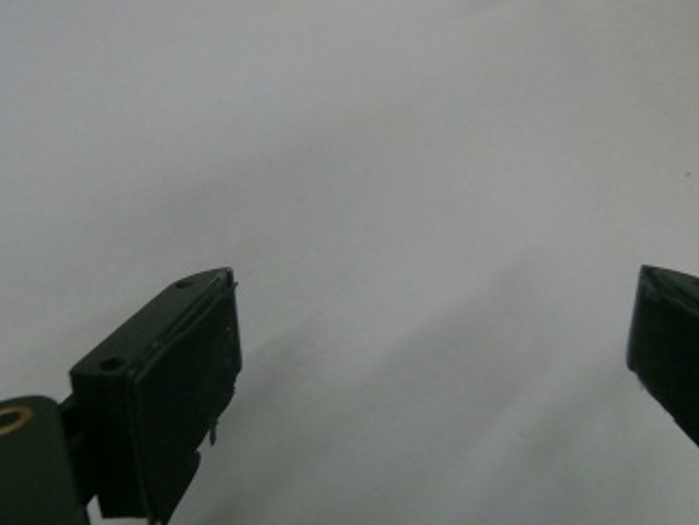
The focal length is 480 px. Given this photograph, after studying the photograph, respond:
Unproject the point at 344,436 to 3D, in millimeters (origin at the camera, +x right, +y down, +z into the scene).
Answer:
(-1, 42, 114)

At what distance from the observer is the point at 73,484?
52 millimetres

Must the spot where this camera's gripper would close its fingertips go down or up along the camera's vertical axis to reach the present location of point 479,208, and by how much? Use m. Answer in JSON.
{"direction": "up", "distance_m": 0.024}

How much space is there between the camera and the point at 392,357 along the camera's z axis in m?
0.124

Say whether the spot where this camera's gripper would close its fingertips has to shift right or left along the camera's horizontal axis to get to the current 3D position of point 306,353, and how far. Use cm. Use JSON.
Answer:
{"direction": "left", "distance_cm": 2.9}

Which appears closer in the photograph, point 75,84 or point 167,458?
point 167,458

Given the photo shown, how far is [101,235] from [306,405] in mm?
77

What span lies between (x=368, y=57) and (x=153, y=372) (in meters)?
0.151

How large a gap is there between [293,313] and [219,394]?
46 mm

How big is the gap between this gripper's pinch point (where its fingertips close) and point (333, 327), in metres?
0.028

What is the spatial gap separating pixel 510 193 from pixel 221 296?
0.103 meters

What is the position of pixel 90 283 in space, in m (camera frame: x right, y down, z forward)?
(-0.070, 0.006, 0.133)

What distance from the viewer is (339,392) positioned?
0.119m

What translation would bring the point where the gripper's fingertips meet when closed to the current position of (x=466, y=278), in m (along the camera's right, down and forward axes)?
(0.016, -0.003, 0.023)

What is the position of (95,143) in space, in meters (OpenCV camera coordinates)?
(-0.081, -0.038, 0.157)

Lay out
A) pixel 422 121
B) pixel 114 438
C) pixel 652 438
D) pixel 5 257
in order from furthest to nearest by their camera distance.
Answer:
pixel 422 121 > pixel 5 257 > pixel 652 438 > pixel 114 438

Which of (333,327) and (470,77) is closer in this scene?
(333,327)

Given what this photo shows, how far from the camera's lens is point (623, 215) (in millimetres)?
147

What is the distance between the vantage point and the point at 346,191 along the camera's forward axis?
14.9 cm

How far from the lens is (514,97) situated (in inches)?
6.76

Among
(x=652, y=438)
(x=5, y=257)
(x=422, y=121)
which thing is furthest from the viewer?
(x=422, y=121)

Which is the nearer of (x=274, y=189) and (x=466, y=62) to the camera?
(x=274, y=189)

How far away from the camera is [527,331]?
0.127m

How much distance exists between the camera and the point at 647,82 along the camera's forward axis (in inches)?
7.03

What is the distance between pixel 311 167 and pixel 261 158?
0.016m

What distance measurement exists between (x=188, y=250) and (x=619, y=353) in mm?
123

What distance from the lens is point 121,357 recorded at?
6.5 cm
